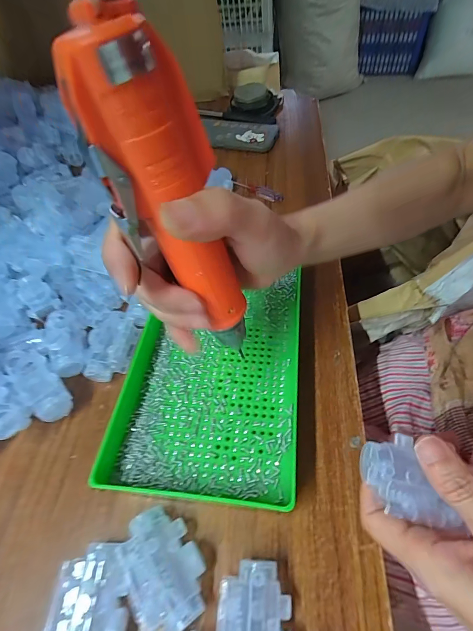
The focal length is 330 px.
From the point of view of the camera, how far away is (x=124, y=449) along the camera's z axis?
0.940ft

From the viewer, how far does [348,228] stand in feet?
0.81

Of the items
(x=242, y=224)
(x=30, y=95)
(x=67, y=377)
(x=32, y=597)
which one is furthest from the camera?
(x=30, y=95)

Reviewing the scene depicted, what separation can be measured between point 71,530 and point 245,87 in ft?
2.22

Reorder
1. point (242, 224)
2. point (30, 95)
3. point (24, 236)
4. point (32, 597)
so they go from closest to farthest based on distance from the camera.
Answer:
point (242, 224)
point (32, 597)
point (24, 236)
point (30, 95)

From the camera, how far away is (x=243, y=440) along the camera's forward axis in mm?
282

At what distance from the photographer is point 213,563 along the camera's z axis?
9.95 inches

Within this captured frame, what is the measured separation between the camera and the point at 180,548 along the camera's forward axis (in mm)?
244

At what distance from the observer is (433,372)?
1.277ft

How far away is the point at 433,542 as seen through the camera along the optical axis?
0.592 ft

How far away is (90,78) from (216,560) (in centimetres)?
29.6

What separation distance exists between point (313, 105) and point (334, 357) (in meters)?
0.54

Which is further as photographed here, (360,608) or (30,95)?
(30,95)

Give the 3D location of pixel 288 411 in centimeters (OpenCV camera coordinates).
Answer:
(4.6, 8.1, 28.8)

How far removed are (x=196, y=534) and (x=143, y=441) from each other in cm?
8.1

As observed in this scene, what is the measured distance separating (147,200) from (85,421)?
249 mm

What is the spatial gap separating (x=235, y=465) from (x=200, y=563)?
6.4cm

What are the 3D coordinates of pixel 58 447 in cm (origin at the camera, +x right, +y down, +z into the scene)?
(-15.6, 11.5, 31.0)

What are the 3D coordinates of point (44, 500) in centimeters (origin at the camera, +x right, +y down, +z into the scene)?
(-15.3, 14.7, 28.6)

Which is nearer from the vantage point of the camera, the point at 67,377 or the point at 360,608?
the point at 360,608

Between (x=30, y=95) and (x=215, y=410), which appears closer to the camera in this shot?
(x=215, y=410)

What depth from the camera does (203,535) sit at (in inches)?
10.34

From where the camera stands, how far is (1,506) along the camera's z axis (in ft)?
0.95
